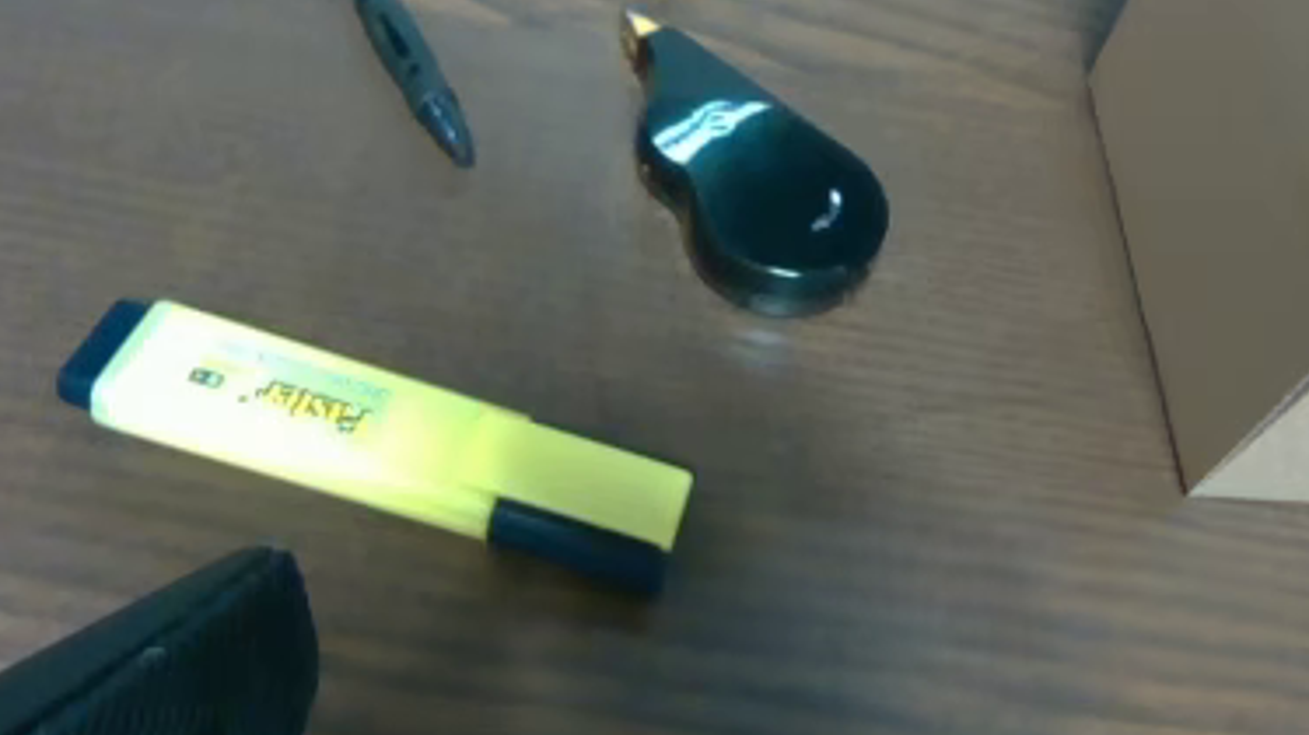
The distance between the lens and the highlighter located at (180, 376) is 20.6 centimetres.
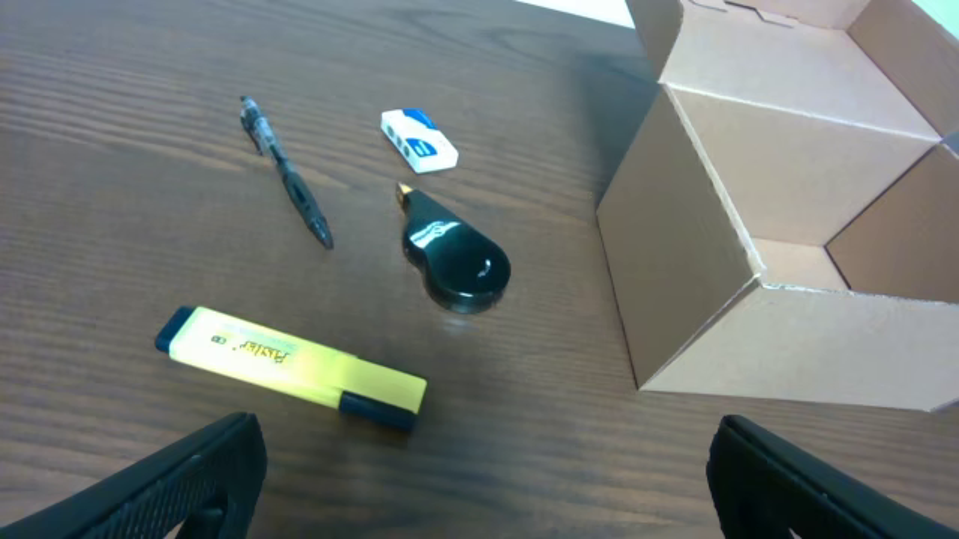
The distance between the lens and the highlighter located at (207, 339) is 20.6 centimetres.
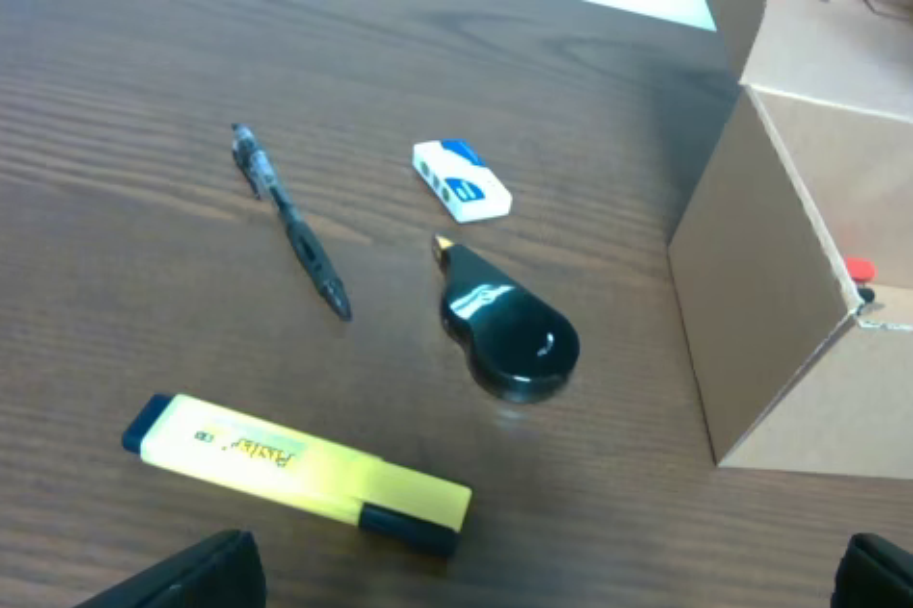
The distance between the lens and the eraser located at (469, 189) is 31.5 centimetres.
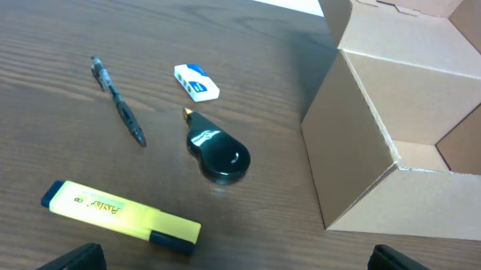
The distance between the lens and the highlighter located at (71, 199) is 20.6 centimetres.
